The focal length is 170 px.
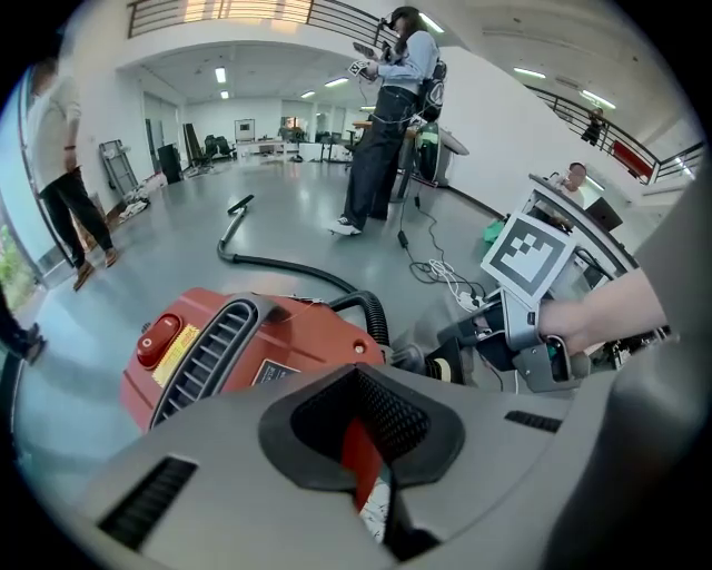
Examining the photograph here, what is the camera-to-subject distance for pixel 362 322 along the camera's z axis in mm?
649

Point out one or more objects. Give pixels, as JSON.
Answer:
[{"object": "vacuum cleaner", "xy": [240, 357]}]

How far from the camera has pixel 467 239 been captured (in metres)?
1.453

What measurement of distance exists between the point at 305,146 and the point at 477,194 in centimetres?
500.0

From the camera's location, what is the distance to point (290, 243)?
929mm

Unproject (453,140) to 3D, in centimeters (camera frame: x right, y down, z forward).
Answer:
(95.0, -138.2, 121.7)

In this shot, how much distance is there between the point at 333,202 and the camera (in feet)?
4.841

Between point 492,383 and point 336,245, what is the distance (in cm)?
102.0

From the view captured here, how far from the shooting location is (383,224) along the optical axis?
1302mm

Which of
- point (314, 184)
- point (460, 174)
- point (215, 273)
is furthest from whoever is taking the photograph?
point (460, 174)

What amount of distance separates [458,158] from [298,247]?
13.768 ft

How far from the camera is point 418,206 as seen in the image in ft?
5.573

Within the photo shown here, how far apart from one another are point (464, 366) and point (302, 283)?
67.4cm

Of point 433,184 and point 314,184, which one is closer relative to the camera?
point 314,184

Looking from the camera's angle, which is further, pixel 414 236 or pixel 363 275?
pixel 414 236

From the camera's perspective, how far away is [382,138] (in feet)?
2.601

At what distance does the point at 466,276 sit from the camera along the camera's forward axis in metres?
0.997

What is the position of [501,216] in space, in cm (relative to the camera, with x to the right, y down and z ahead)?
(306.6, -140.6, 278.0)
